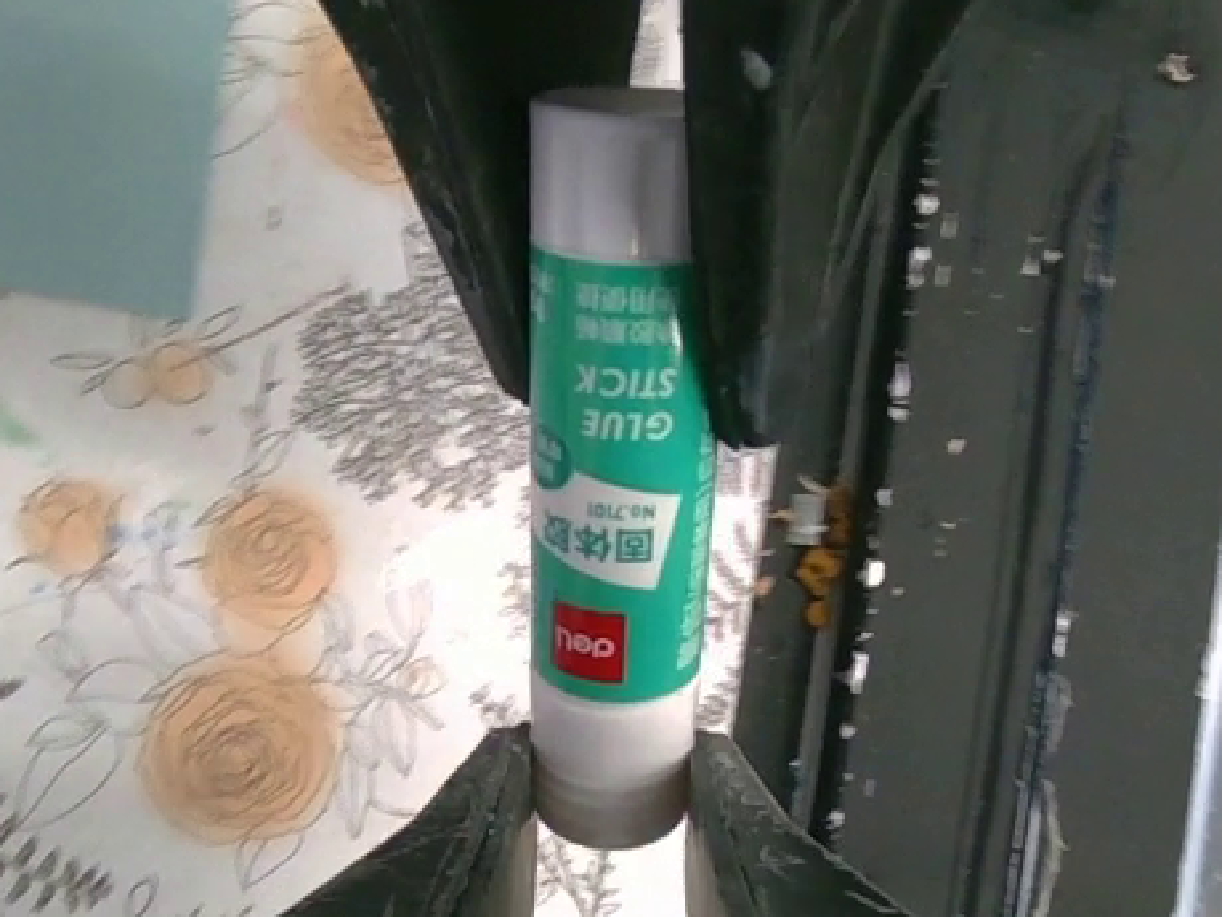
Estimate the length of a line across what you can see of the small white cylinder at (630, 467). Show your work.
True size ≈ 1.8 cm
Endpoints: (535, 467), (713, 467)
Size in pixels = 713 − 535 = 178 px
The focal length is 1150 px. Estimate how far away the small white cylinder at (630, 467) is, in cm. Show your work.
Depth = focal length × true size ÷ size in pixels = 1150 × 1.8 ÷ 178 = 11.6 cm
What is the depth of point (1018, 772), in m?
0.313
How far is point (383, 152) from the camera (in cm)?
25.2
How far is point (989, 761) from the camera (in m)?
0.310
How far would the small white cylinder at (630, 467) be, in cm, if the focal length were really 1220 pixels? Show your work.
Depth = focal length × true size ÷ size in pixels = 1220 × 1.8 ÷ 178 = 12.3 cm
